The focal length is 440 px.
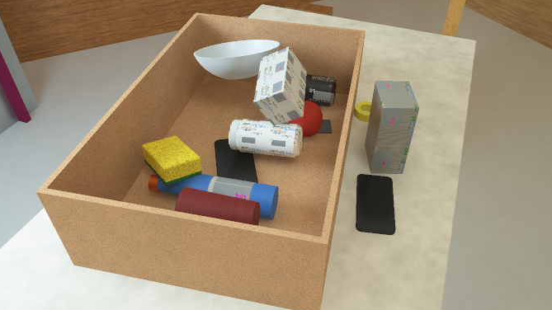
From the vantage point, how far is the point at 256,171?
2.890 feet

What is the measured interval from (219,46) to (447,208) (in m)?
0.600

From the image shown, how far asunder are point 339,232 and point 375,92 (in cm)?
27.5

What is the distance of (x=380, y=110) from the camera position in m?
0.788

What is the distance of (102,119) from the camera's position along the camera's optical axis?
2.406ft

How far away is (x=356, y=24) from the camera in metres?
1.389

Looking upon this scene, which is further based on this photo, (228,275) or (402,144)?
(402,144)

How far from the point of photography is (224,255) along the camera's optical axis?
0.607m

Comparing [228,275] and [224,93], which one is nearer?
[228,275]

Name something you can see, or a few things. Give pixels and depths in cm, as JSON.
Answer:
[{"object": "box", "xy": [280, 86], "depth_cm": 78.7}, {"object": "phone", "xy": [375, 204], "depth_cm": 80.5}, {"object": "bowl", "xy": [238, 63], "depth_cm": 86.9}]

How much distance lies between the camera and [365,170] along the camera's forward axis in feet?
2.906

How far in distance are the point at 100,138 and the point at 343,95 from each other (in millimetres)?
589

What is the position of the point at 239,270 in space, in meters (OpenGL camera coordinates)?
(-0.051, -0.163, -0.623)

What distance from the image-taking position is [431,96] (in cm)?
108.2

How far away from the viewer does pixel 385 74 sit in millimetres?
1161

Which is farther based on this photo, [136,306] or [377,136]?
[377,136]

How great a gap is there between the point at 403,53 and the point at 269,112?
606mm

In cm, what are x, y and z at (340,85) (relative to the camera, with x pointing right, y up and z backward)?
(15.7, 17.0, -107.3)
